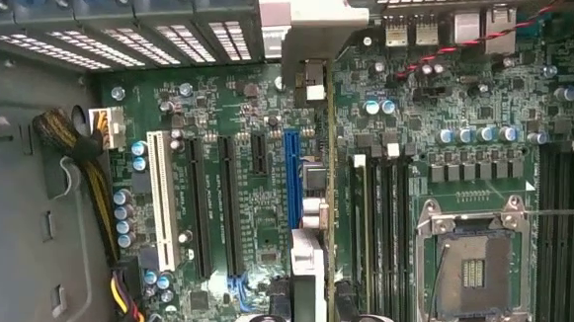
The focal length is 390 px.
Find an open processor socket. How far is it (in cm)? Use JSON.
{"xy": [476, 268], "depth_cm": 25.8}
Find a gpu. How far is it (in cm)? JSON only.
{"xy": [306, 313], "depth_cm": 13.0}
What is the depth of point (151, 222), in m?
0.250
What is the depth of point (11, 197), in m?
0.165
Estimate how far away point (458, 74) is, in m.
0.244
